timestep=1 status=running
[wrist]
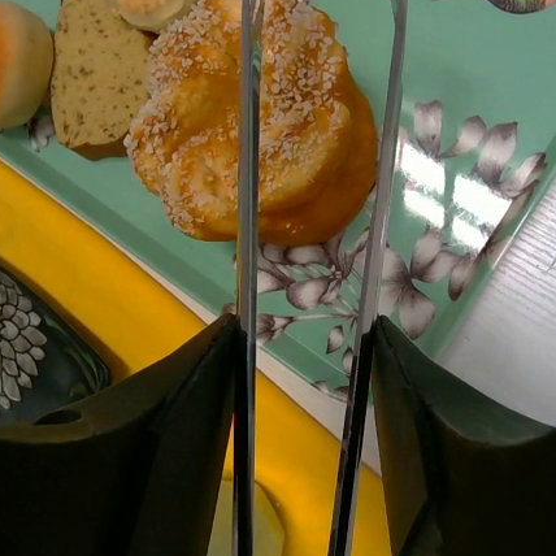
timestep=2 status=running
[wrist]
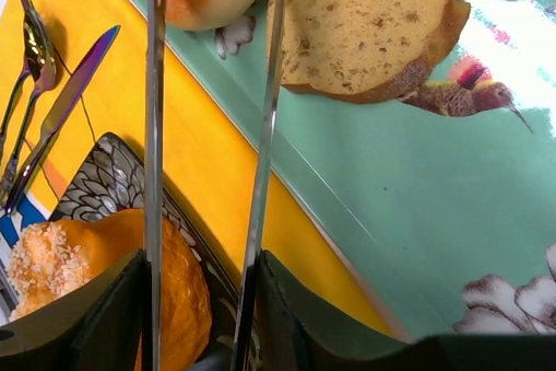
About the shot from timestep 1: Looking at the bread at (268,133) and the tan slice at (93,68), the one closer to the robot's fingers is the bread.
